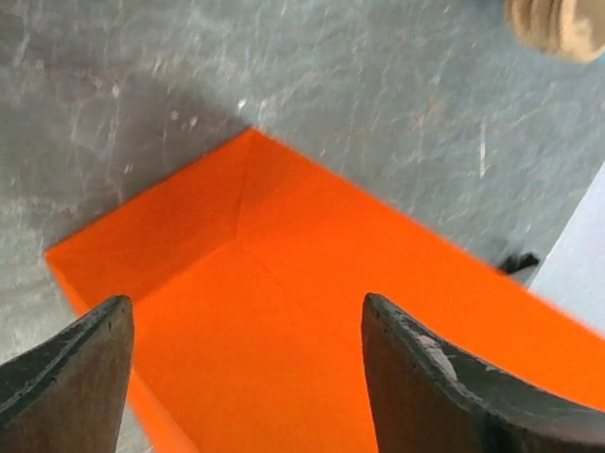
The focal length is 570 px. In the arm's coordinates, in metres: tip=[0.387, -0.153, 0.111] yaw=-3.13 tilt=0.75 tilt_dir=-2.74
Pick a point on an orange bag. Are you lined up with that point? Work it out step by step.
Orange bag: at (252, 247)
Where the gripper would land if it went straight down: (71, 164)
Offset right in the image ~ 0.048 m
Offset up in the image ~ -0.035 m
Image right, in the arm's axes = (cos(yaw), sin(yaw)) = (cos(-3.13), sin(-3.13)) = (-1.000, -0.012)
Image up, in the arm's axes = (-sin(yaw), cos(yaw)) = (0.012, -1.000)
Move = offset right * image right + offset up * image up = 0.048 * (-1.000, -0.012) + (-0.035) * (0.012, -1.000) = (-0.048, 0.034) m
Target = tip + move = (0.387, -0.153) + (-0.048, 0.034) = (0.339, -0.119) m
Distance to move = sqrt((-0.048)**2 + 0.034**2) = 0.059 m
Lined up (within 0.02 m)? 0.059 >= 0.02, so no
